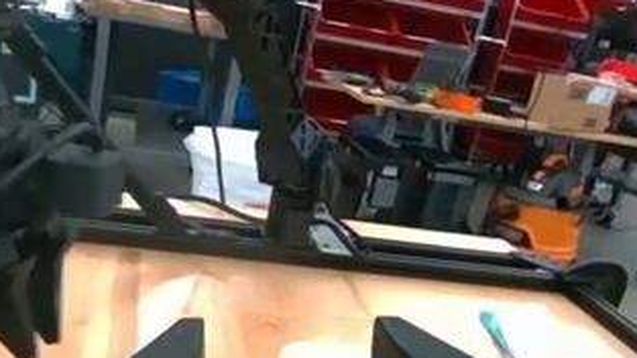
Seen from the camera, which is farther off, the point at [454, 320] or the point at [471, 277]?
The point at [471, 277] is the more distant one.

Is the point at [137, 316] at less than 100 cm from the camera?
yes

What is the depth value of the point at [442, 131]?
Roughly 364.6 cm from the viewpoint.

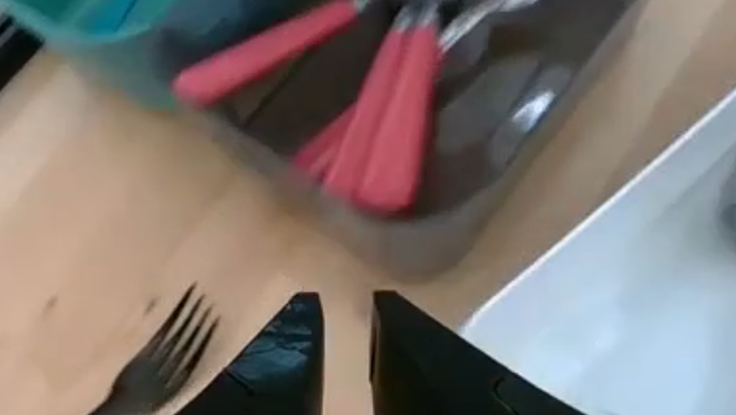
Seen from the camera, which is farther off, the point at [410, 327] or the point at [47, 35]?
The point at [47, 35] is the more distant one.

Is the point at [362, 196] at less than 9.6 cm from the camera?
no

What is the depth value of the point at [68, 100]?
Roughly 33.0 cm from the viewpoint.

